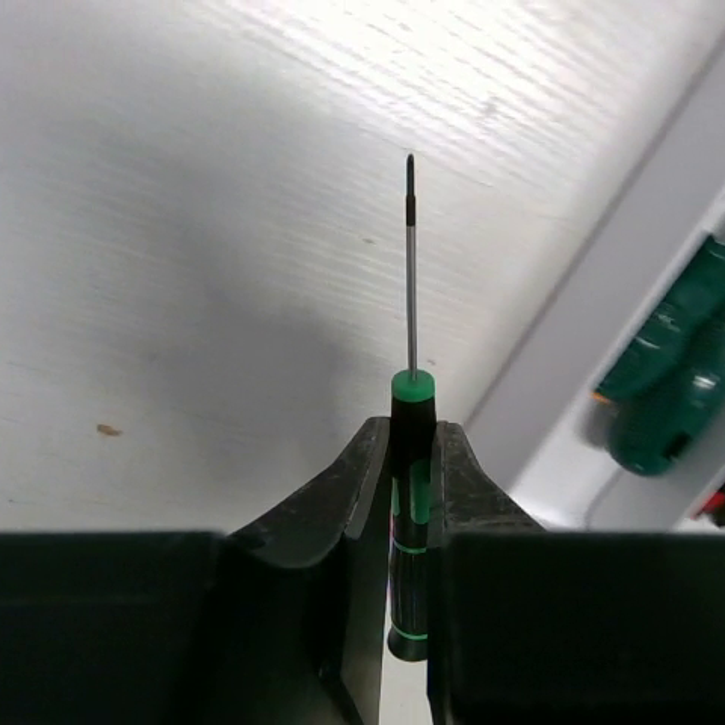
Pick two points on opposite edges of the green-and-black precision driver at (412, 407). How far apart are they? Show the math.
Real size ≈ 1.0 cm
Opposite edges: (392, 407), (434, 408)
Size in pixels = √((434 − 392)² + (408 − 407)²) = 42 px
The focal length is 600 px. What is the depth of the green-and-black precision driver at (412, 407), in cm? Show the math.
Distance = focal length × real size ÷ size in pixels = 600 × 1.0 ÷ 42 = 14.3 cm
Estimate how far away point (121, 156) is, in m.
0.15
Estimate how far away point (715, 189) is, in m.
0.16
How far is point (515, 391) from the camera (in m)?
0.20
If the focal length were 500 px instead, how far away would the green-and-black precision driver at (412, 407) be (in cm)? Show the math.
Distance = focal length × real size ÷ size in pixels = 500 × 1.0 ÷ 42 = 11.9 cm
